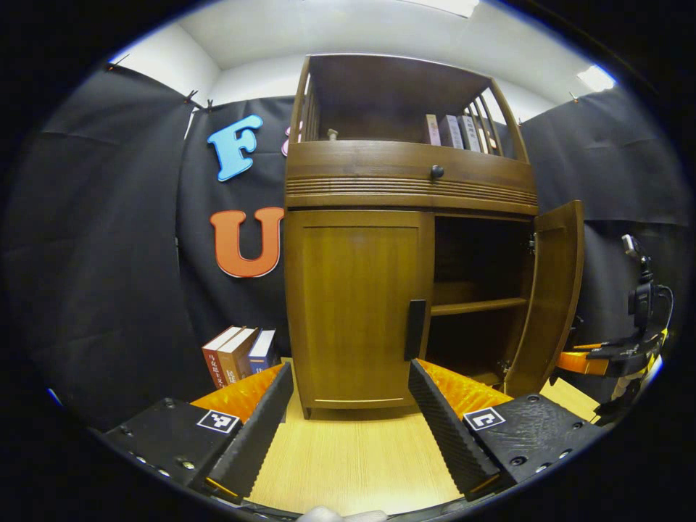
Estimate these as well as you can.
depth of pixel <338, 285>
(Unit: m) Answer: roughly 0.409 m
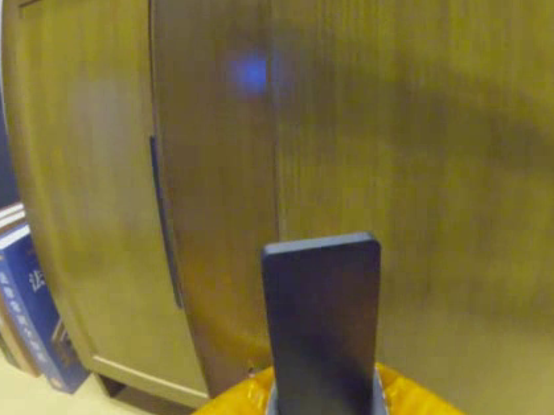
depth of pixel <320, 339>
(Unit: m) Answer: roughly 0.110 m
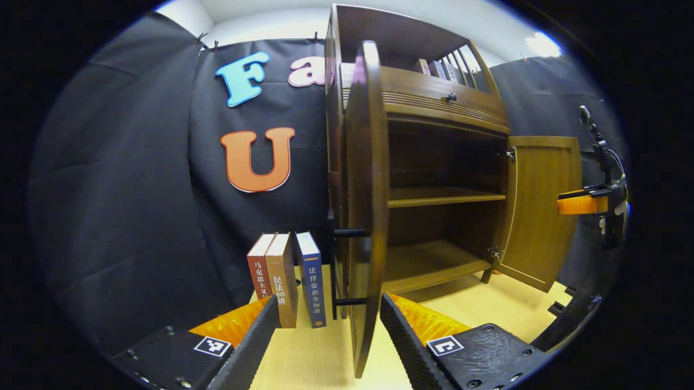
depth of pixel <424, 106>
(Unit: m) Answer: roughly 0.408 m
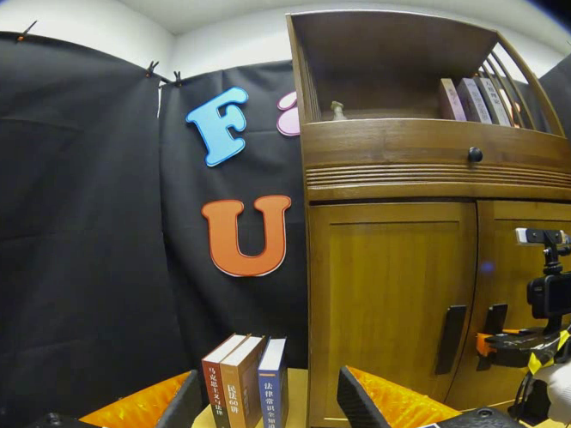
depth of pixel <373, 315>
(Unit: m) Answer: roughly 0.391 m
